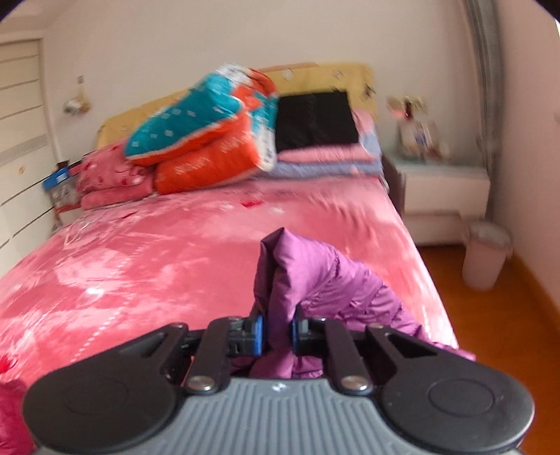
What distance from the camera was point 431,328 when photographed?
34.7cm

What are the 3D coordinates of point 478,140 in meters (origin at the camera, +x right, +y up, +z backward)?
(1.087, 0.555, -1.024)

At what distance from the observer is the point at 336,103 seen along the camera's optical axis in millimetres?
1025

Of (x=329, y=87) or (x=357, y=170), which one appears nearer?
(x=357, y=170)

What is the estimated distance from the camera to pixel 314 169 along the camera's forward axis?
1.047 meters

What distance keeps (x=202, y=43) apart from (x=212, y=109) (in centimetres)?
85.8

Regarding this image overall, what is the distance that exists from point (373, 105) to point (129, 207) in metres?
1.322

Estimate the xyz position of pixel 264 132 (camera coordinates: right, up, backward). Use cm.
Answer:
(-5.4, 45.4, -100.7)

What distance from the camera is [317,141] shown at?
38.92 inches

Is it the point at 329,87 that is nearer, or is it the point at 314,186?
the point at 314,186

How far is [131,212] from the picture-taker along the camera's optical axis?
1.035 m

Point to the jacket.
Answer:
(298, 277)

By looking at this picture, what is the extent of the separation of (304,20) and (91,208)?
1.625 metres

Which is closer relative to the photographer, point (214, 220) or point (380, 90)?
point (214, 220)

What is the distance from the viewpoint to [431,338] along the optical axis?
0.330m

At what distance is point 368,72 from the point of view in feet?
3.610

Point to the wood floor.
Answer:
[508,333]

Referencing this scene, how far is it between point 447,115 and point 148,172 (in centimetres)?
167.3

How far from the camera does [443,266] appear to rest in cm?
110.1
